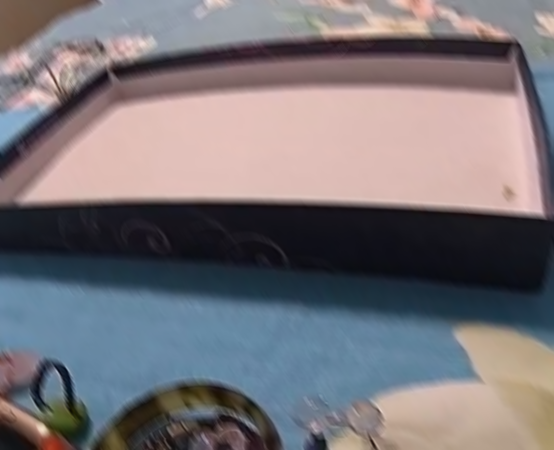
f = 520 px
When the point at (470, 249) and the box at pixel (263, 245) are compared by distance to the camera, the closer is the point at (470, 249).
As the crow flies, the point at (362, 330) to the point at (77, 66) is 96 cm.
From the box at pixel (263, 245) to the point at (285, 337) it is 4 cm.
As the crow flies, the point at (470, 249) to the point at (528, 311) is 3 cm.
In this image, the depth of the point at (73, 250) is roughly 24 cm.
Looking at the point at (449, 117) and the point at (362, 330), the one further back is the point at (449, 117).
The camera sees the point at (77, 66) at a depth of 95 cm.
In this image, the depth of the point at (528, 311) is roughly 16 cm.
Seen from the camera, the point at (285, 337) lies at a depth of 17 cm.
